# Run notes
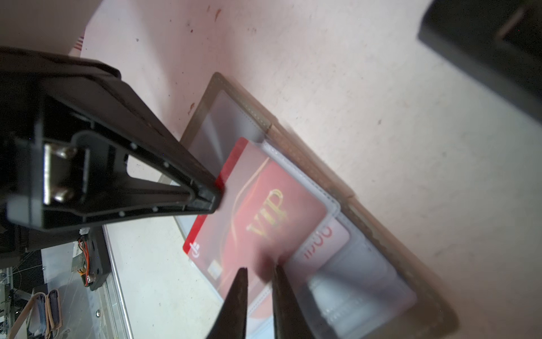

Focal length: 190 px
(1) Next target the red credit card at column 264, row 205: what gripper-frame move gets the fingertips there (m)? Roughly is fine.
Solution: 0.00 m right, 0.03 m up, 0.02 m forward
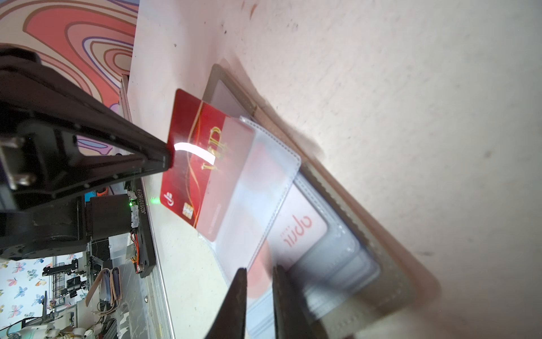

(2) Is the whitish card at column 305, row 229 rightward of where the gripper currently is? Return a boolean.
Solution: true
